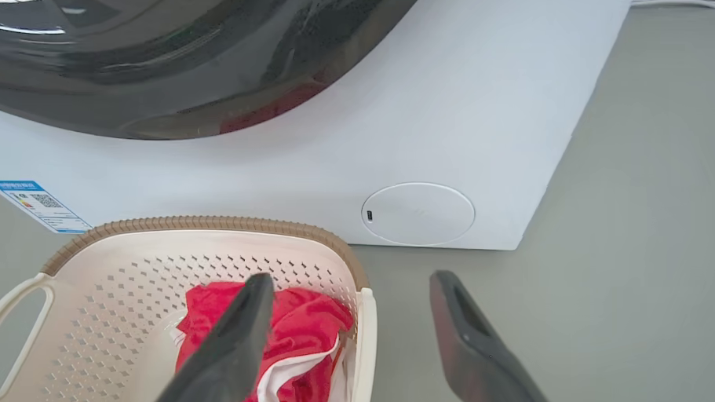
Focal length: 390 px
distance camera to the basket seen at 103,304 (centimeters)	36.5
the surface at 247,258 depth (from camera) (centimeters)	35.2
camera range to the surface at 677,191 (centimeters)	47.1
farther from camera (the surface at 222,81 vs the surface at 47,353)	surface at 47,353
